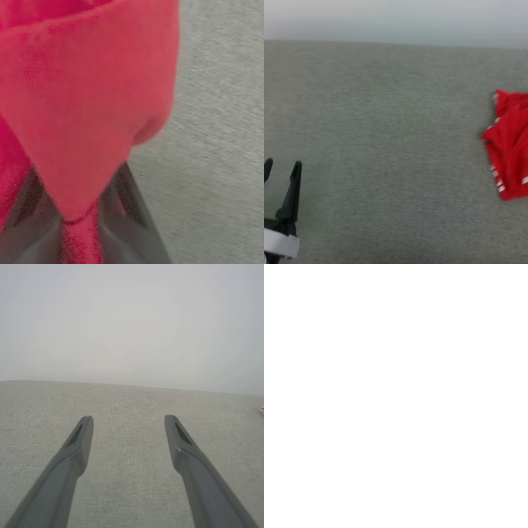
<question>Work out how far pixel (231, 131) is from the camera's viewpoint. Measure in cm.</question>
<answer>22.1 centimeters</answer>
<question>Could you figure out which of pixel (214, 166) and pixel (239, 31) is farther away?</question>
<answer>pixel (239, 31)</answer>
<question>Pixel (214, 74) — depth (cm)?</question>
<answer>23.0 centimeters</answer>
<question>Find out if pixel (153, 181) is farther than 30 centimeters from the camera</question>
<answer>nope</answer>
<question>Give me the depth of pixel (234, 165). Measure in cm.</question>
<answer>21.5 centimeters</answer>
